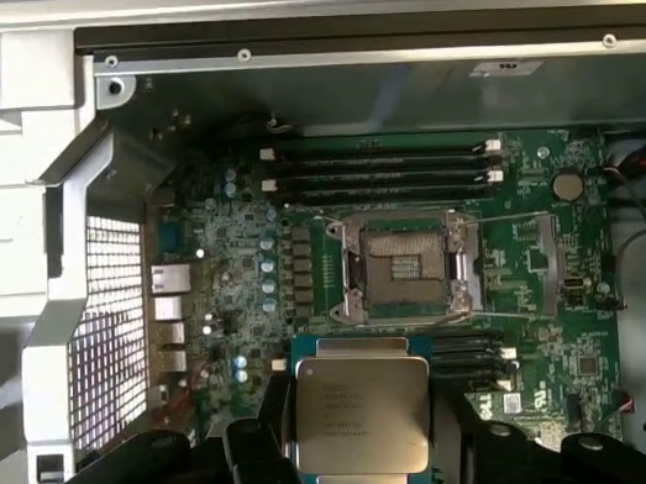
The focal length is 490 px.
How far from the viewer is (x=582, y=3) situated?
36.2cm

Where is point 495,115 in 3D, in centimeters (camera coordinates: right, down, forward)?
(11.0, -8.0, 30.6)

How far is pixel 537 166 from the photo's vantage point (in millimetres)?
334

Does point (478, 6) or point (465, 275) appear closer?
point (465, 275)

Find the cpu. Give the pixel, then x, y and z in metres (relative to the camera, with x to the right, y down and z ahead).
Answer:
(362, 425), at (0.011, 0.052, 0.137)

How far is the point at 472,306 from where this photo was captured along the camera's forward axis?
32.6 centimetres

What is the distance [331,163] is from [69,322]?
0.648 feet

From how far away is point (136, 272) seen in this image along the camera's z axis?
287 millimetres

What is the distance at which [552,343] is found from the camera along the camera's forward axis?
33.0cm

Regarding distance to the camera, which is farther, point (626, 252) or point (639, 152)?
point (626, 252)

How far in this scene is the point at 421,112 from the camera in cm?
29.4

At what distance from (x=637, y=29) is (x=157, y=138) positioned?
21.7 cm

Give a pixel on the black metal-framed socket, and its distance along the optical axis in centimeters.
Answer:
[405,268], 32.6 centimeters

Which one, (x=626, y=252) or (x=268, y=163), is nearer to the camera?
(x=268, y=163)

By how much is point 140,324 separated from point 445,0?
31.5 centimetres

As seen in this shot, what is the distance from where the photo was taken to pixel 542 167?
13.16 inches

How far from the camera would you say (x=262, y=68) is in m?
0.184

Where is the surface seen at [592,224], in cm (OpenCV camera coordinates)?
(18.6, -1.2, 33.3)
